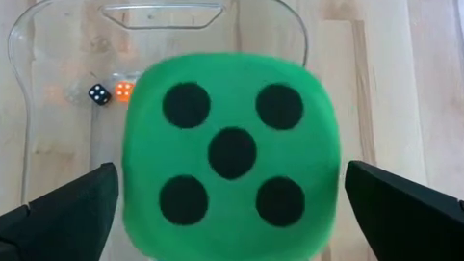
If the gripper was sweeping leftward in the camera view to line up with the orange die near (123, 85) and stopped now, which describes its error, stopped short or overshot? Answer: stopped short
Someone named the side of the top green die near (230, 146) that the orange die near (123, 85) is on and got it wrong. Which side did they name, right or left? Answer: right
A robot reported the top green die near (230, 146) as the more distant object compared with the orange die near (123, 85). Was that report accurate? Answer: no
